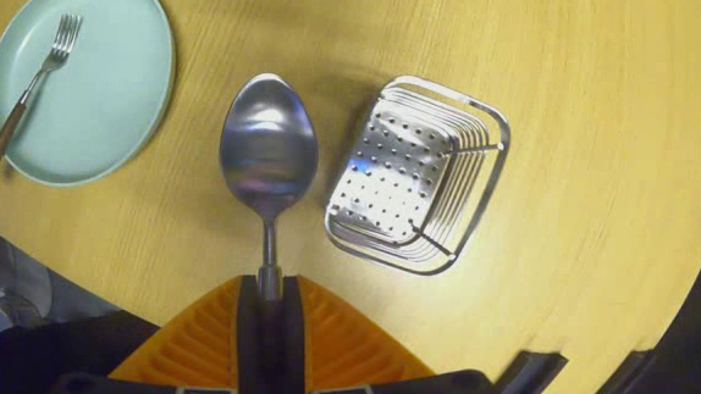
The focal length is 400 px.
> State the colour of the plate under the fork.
Pale mint green
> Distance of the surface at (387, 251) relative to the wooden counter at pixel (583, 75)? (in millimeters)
235 mm
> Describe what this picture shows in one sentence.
A gripper with orange fingers holds a metal spoon above a wooden table, with a wire basket on one side and a fork resting on a plate on the other.
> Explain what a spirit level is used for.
A spirit level is used to check whether a surface is perfectly horizontal or vertical.
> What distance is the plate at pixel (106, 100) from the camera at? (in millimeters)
272 mm
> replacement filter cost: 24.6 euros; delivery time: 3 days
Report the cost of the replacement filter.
The replacement filter costs 24.6 euros.
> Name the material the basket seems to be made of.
Shiny metal
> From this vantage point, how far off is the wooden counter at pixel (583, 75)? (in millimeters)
289 mm
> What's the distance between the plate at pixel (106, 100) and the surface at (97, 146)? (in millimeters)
45 mm
